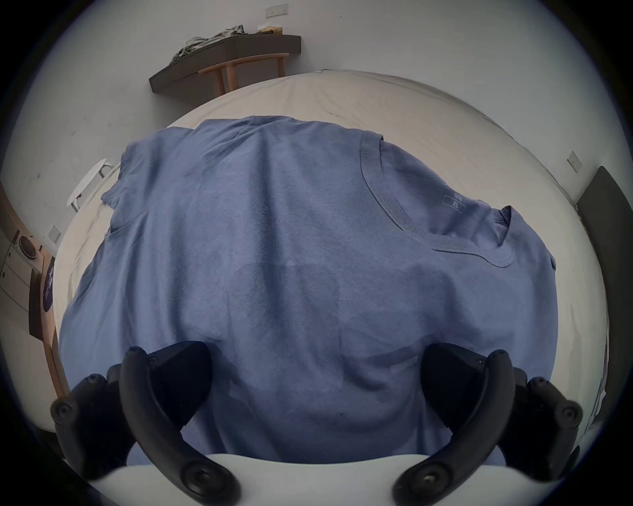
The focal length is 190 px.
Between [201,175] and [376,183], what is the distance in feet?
0.571

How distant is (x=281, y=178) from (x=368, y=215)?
0.098 metres

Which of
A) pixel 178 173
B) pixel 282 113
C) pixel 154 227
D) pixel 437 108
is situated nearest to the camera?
pixel 154 227

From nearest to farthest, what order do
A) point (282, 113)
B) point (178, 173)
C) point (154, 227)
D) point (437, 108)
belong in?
1. point (154, 227)
2. point (178, 173)
3. point (282, 113)
4. point (437, 108)

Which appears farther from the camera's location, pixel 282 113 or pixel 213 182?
pixel 282 113

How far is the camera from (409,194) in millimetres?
163

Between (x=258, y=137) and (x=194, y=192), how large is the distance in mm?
104

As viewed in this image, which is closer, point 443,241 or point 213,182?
point 443,241

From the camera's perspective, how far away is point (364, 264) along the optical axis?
4.53 inches

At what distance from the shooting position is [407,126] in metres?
0.229

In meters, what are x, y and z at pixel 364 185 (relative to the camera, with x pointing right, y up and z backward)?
(0.046, 0.066, -0.171)

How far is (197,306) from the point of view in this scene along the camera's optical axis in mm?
132

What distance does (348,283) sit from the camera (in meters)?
0.110

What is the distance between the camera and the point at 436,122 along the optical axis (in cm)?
27.3

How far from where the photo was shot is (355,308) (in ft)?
0.330

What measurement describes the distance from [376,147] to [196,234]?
19.4cm

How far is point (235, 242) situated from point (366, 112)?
0.947ft

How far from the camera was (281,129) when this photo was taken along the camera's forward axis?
0.195 m

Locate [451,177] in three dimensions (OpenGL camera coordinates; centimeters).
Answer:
(14.8, 8.4, -16.1)

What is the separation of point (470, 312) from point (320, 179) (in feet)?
0.623

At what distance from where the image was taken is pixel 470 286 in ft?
0.422

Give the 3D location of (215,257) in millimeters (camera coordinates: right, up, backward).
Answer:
(-89, -3, -149)

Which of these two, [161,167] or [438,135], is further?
[438,135]
